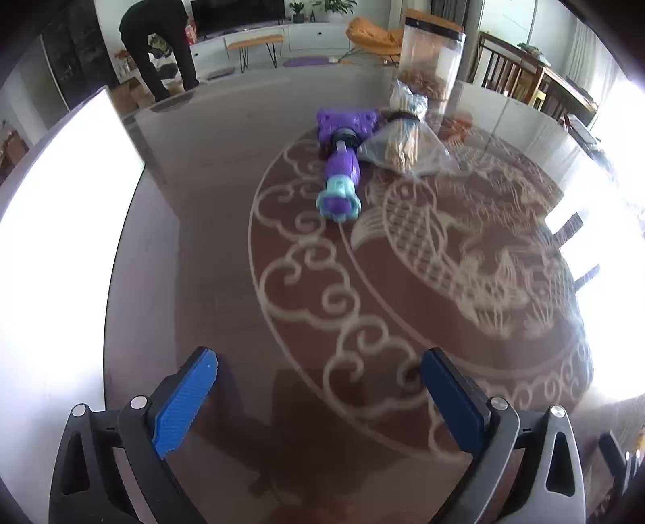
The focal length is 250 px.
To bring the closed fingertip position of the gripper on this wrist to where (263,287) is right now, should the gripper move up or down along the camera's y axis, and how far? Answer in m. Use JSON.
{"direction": "up", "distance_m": 0.031}

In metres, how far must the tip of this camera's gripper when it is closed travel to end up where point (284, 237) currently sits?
0.063

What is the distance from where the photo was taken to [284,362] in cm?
11.2

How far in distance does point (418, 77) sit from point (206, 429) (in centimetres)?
41.6

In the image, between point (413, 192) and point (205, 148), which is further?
point (205, 148)

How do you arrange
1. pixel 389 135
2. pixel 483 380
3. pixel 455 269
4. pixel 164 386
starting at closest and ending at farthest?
1. pixel 164 386
2. pixel 483 380
3. pixel 455 269
4. pixel 389 135

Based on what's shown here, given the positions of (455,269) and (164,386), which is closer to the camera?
(164,386)

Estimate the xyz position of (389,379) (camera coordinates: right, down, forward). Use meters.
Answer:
(0.035, 0.047, 0.107)

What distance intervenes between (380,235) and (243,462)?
0.143 meters

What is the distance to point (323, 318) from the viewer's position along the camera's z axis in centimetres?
12.1

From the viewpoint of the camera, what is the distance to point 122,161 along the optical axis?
14.7 cm

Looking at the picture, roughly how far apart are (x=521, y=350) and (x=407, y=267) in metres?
0.092

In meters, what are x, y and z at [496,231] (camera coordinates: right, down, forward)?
(0.132, -0.035, 0.144)

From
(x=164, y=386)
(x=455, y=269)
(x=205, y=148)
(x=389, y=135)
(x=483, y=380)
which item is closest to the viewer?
(x=164, y=386)

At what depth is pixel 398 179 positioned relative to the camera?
6.43 inches

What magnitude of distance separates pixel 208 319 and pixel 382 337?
0.089 meters

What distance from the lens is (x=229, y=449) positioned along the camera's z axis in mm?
93

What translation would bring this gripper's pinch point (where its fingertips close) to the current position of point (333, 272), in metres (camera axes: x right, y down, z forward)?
(0.010, -0.038, 0.001)

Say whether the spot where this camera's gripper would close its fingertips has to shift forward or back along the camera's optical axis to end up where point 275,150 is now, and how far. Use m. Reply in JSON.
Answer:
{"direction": "forward", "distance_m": 0.050}

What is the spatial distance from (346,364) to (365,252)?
6.2 centimetres

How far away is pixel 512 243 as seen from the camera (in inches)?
5.52

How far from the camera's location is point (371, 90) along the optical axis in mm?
243

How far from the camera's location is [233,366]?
0.364 feet

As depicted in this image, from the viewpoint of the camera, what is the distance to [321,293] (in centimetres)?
12.7

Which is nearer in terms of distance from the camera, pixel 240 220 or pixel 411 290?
pixel 411 290

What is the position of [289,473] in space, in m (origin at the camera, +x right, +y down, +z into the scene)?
(-0.012, 0.089, 0.088)

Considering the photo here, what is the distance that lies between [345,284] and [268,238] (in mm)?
52
